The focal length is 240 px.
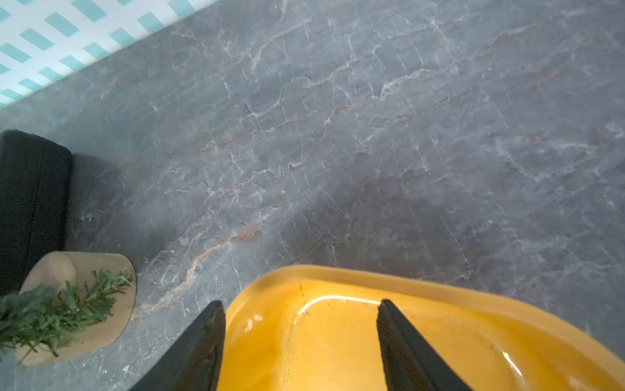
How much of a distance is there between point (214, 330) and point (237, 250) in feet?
0.382

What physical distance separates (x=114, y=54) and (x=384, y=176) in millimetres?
428

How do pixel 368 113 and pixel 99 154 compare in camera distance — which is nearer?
pixel 368 113

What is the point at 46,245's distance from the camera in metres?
0.250

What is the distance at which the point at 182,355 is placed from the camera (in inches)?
2.67

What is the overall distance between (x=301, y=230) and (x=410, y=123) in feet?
0.367

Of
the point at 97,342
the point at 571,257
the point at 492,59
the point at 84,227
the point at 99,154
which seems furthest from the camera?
the point at 99,154

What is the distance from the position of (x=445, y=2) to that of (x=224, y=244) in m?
0.264

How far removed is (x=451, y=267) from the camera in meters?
0.153

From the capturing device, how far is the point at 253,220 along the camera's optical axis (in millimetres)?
202

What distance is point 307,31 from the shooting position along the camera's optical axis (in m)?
0.232

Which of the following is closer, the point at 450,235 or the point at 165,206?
the point at 450,235

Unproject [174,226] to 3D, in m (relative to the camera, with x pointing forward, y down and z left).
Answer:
(0.225, 0.027, 0.133)

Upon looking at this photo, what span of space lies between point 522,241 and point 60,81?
0.619 meters

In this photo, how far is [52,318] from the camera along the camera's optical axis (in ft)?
0.518

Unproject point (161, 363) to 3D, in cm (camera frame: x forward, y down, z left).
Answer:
(6.5, 4.3, 4.1)

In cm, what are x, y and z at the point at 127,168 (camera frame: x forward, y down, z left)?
(26.6, -2.9, 21.5)

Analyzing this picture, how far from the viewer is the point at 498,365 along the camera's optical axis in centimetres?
12.9

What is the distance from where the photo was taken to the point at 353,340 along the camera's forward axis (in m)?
0.149

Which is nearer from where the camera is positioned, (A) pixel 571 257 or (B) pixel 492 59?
(A) pixel 571 257

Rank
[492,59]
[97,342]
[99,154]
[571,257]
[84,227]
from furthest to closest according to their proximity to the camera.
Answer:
[99,154]
[84,227]
[97,342]
[492,59]
[571,257]

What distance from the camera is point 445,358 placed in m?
0.132

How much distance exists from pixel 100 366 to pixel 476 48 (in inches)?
15.74
